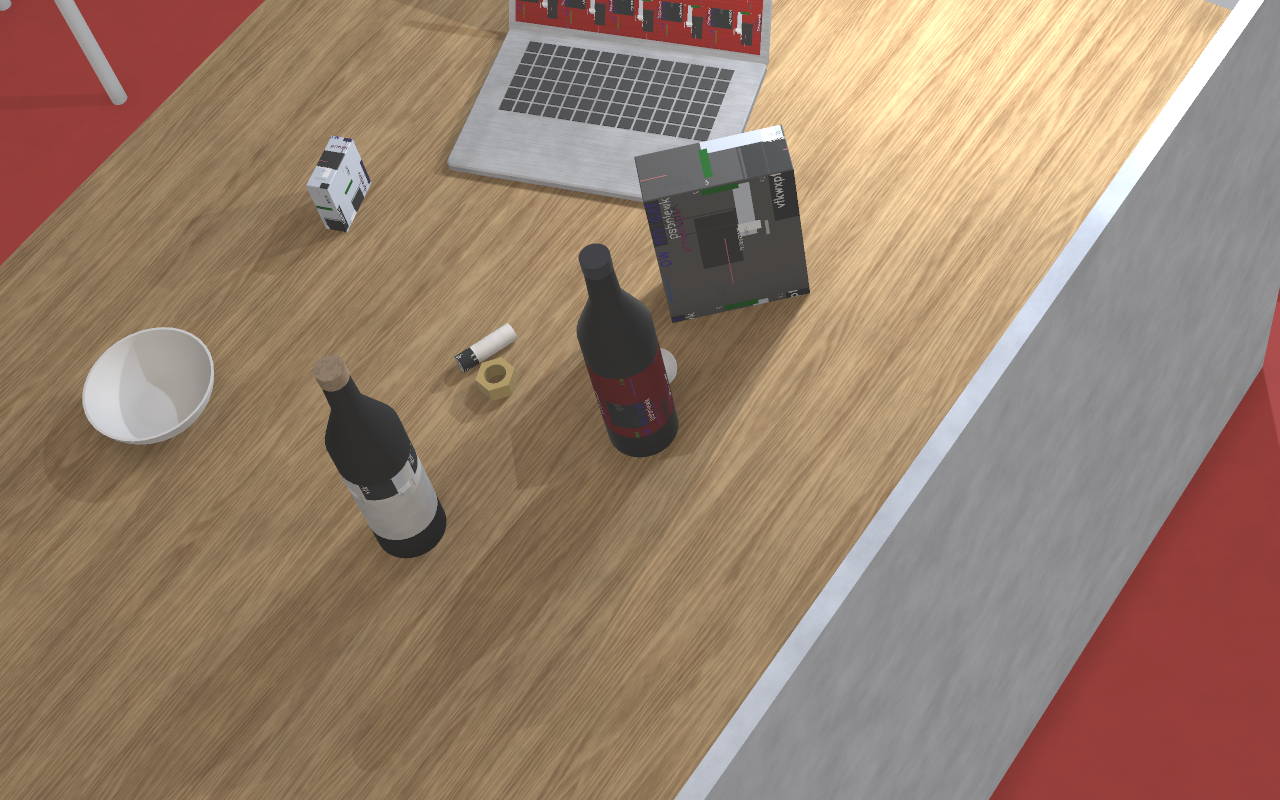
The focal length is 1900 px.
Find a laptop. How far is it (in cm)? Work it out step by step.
Pixel: (612, 88)
Endpoints: (475, 101), (755, 101)
Apparent size = 755 - 475 = 280 px
True size ≈ 34.0 cm
Depth = focal length × true size / apparent size = 1900 × 34.0 / 280 = 230.7 cm
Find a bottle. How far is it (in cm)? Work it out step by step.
Pixel: (379, 465)
Endpoints: (339, 472), (408, 437)
Apparent size = √((408 - 339)² + (472 - 437)²) = 77 px
True size ≈ 7.4 cm
Depth = focal length × true size / apparent size = 1900 × 7.4 / 77 = 182.6 cm
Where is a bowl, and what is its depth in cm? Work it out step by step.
Pixel: (149, 386)
Endpoints: (87, 417), (210, 356)
Apparent size = √((210 - 87)² + (417 - 356)²) = 137 px
True size ≈ 14.8 cm
Depth = focal length × true size / apparent size = 1900 × 14.8 / 137 = 205.3 cm
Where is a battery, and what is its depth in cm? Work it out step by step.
Pixel: (485, 347)
Endpoints: (458, 365), (513, 330)
Apparent size = √((513 - 458)² + (365 - 330)²) = 65 px
True size ≈ 7.3 cm
Depth = focal length × true size / apparent size = 1900 × 7.3 / 65 = 213.4 cm
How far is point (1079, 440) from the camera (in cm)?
198.7
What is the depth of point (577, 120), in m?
2.247
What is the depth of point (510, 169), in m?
2.223
